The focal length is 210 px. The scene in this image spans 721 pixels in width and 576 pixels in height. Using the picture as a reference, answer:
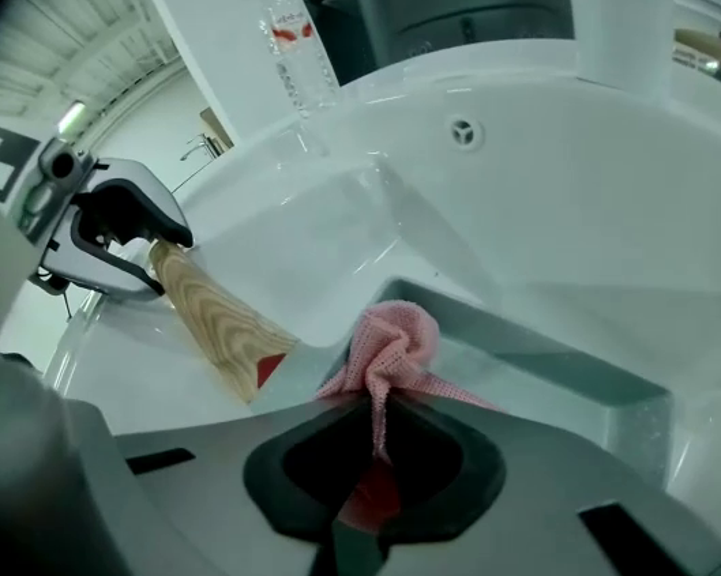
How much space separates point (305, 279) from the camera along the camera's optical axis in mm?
197

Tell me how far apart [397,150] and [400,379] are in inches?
7.39

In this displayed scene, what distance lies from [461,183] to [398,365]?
0.449 ft

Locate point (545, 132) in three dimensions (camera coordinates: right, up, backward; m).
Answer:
(0.095, 0.082, -0.066)

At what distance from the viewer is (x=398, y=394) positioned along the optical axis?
9.6cm

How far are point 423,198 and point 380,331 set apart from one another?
136 mm

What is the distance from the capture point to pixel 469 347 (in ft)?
0.388

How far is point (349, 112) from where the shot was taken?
18.3cm

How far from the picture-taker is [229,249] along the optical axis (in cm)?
16.2

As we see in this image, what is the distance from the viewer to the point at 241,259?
16.8 centimetres

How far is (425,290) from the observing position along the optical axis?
0.368 feet

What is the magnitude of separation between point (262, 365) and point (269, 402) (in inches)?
0.69

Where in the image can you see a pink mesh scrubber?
(397, 343)

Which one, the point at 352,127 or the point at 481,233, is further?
the point at 352,127

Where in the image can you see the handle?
[211, 312]

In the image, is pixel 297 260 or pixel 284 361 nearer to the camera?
pixel 284 361

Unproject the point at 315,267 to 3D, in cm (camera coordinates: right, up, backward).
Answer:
(-4.4, 2.0, -19.9)

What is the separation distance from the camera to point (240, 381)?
88 mm

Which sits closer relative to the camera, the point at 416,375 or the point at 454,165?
the point at 416,375
